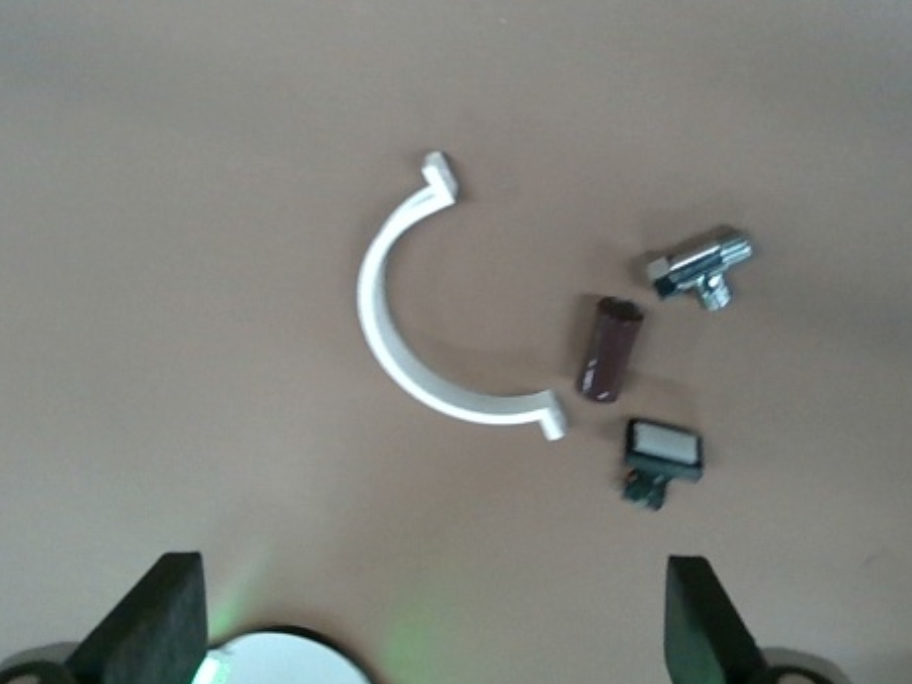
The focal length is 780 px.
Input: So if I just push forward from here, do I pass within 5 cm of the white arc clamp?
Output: yes
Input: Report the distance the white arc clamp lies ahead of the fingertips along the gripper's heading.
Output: ~35.0 cm
